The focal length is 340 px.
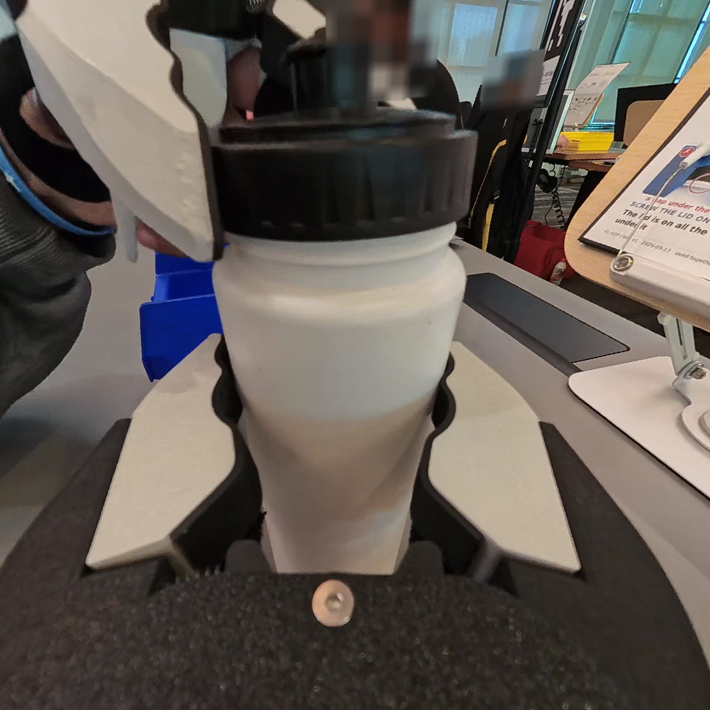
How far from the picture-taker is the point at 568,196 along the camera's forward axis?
3.82 meters

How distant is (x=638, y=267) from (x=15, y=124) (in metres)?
0.34

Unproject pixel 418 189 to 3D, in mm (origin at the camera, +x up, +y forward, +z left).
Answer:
(31, 66, -11)

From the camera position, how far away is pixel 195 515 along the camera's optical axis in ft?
0.20

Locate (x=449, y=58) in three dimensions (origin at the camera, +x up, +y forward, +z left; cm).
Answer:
(382.2, 467.0, -118.9)

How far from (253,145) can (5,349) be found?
0.796ft

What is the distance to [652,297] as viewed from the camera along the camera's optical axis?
25.0 cm

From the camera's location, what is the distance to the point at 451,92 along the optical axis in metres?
0.97

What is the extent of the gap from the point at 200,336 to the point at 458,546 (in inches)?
10.58

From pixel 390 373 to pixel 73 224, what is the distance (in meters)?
0.19

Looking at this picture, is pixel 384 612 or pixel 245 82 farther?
pixel 245 82

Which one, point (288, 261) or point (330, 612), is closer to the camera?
point (330, 612)

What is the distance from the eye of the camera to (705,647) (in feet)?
0.59

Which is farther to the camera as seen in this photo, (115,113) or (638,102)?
(638,102)

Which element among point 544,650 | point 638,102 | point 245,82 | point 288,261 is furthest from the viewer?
point 638,102

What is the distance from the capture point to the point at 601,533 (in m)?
0.06

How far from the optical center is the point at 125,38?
70 millimetres

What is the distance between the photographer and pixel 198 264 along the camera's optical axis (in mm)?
436

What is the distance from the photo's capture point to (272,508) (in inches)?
4.96

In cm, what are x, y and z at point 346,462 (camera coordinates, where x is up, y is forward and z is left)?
(-3.2, 10.0, 0.3)

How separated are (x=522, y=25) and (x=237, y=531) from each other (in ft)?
21.90

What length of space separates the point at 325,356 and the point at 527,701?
0.205 ft

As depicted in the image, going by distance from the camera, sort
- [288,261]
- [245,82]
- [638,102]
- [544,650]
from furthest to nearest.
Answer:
[638,102], [245,82], [288,261], [544,650]
